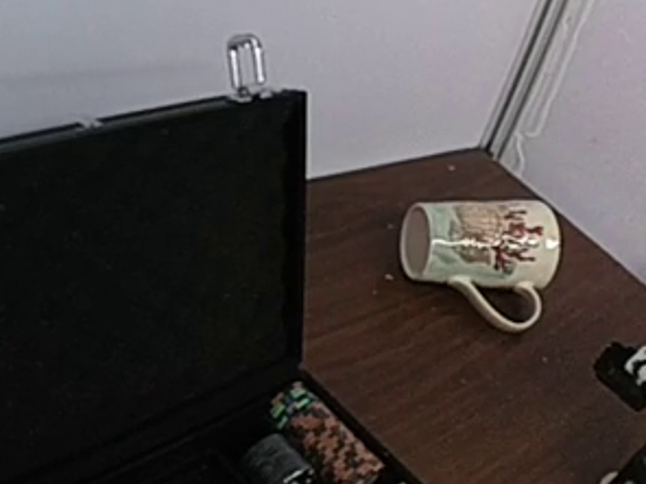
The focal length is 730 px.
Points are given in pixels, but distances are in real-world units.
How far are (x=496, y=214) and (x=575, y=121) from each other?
343 mm

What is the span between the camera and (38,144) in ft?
1.135

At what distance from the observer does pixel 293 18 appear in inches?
26.47

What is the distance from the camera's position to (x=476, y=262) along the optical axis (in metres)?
0.688

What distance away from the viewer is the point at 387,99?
0.836 meters

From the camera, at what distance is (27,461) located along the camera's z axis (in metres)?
0.395

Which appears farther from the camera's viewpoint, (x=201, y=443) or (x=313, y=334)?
(x=313, y=334)

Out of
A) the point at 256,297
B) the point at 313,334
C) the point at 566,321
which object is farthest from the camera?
the point at 566,321

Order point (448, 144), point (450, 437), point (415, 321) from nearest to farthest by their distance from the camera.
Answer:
point (450, 437)
point (415, 321)
point (448, 144)

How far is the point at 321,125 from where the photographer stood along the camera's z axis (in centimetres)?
79.2

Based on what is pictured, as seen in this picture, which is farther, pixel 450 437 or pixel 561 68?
pixel 561 68

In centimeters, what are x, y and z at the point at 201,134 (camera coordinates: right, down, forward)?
(-7.1, -6.4, 42.7)

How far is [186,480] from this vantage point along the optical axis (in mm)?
456

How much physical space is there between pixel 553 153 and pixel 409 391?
530 mm

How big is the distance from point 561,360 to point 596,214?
0.341m

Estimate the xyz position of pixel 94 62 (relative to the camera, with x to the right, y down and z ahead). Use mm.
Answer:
(-184, -146, 564)

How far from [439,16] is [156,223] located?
20.19 inches

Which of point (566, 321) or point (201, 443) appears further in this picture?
point (566, 321)

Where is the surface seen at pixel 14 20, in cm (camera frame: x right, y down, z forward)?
(-22.8, -16.4, 49.4)

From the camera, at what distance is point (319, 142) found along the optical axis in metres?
0.808

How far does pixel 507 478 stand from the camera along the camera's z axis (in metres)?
0.556

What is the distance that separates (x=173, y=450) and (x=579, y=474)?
1.120 ft

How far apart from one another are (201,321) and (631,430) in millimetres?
423
